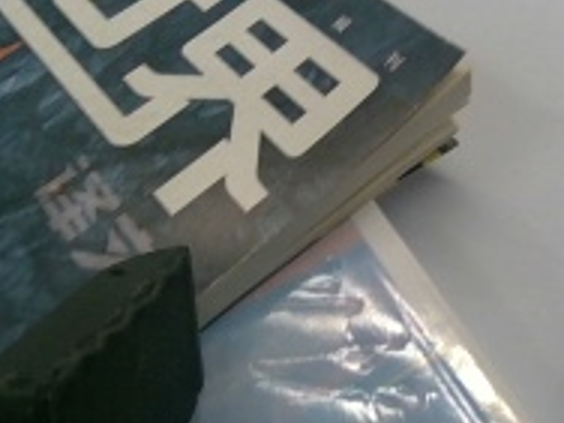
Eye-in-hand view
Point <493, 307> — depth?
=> 117 mm
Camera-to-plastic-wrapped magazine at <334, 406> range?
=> 98 mm
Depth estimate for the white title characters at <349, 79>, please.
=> 122 mm
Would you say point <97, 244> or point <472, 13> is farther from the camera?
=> point <472, 13>
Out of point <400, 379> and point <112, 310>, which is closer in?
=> point <112, 310>
